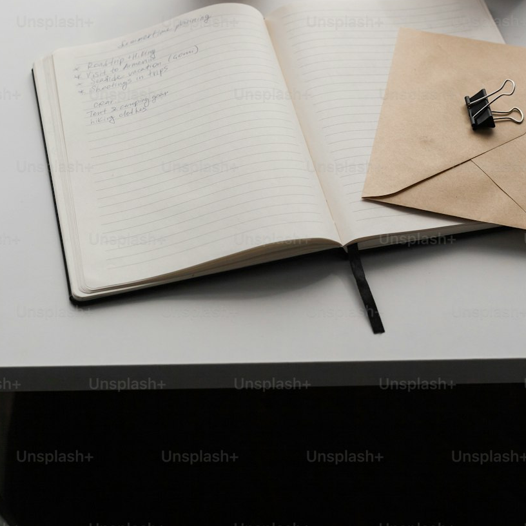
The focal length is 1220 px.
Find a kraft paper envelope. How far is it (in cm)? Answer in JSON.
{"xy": [482, 156], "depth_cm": 71.2}
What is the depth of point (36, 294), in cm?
66.6
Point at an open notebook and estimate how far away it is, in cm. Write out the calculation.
Position in the image: (231, 138)
Endpoints: (53, 189), (497, 38)
Size in the image = √((497 - 53)² + (189 - 38)²) = 469 px
Physical size ≈ 27.5 cm
Distance from the camera = focal length · physical size / size in the image = 1220 · 27.5 / 469 = 71.5 cm
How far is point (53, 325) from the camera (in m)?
0.655
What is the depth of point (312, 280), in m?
0.671
